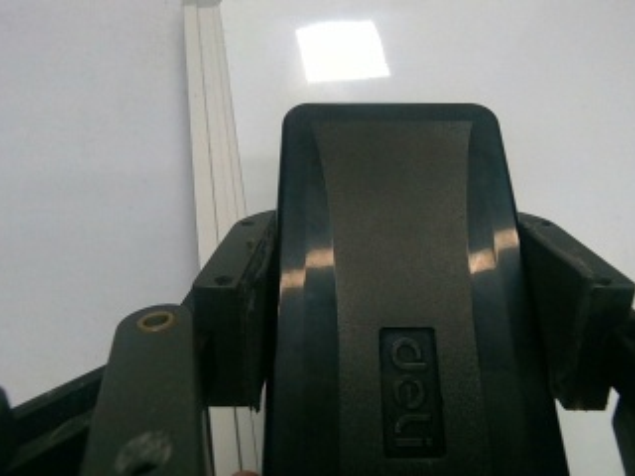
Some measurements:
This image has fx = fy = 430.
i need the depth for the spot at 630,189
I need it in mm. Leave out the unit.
166

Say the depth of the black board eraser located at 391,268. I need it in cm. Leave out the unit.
8.0

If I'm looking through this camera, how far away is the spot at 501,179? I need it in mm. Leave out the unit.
89

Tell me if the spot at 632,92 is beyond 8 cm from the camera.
yes

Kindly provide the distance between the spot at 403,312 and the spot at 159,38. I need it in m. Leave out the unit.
0.201

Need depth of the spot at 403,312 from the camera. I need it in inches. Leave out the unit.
3.0

